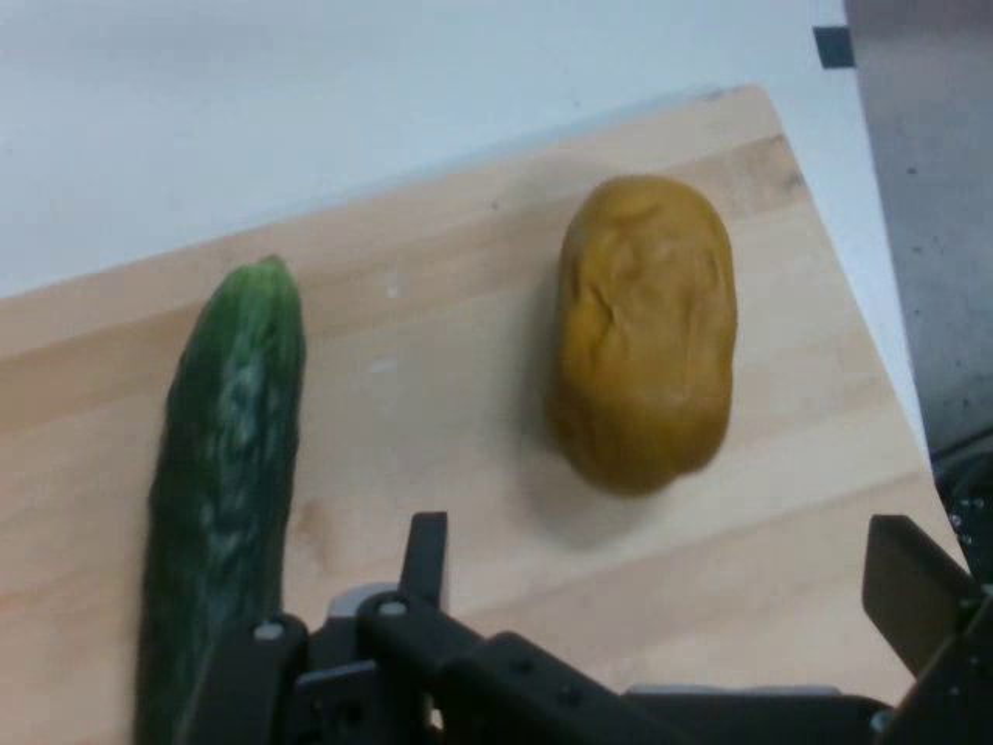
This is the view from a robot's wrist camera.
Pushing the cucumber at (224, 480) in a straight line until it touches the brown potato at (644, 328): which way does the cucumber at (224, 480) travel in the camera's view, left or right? right
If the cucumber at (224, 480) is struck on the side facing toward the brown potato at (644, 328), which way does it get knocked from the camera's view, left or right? left
